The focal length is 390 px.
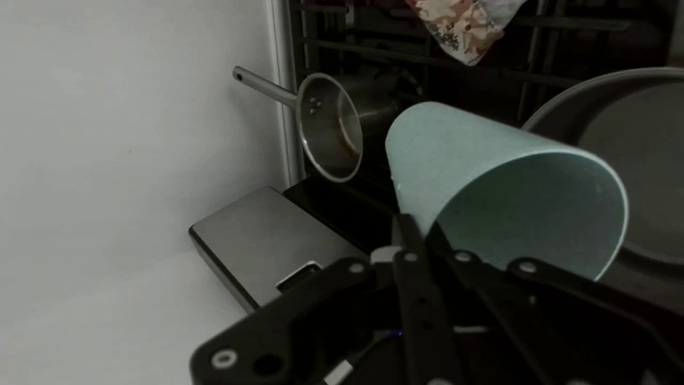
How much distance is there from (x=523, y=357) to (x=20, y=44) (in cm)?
69.0

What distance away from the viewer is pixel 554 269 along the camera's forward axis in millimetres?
119

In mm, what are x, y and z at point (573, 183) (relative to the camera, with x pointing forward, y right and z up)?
(176, 103, 6)

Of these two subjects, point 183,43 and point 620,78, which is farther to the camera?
point 183,43

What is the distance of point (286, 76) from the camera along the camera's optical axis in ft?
2.516

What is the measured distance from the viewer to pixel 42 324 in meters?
0.683

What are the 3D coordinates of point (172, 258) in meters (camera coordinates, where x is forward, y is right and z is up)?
(0.787, -0.346, -0.126)

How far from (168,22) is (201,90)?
4.59 inches

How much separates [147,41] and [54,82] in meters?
0.142

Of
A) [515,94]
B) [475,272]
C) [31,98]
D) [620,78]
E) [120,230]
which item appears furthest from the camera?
[120,230]

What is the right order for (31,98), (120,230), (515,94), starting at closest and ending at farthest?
(515,94), (31,98), (120,230)

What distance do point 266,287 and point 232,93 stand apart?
372 mm

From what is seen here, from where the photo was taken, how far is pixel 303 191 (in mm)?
781

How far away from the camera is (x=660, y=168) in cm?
32.3

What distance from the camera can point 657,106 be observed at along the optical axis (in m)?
0.309

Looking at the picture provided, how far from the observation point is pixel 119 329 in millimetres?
685

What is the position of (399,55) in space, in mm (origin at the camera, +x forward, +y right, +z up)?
(513, 71, 182)

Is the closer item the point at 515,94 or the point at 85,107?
the point at 515,94

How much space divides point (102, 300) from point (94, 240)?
124 millimetres

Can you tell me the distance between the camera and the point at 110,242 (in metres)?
0.698

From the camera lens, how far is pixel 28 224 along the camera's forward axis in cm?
61.1

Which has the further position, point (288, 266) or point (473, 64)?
point (288, 266)
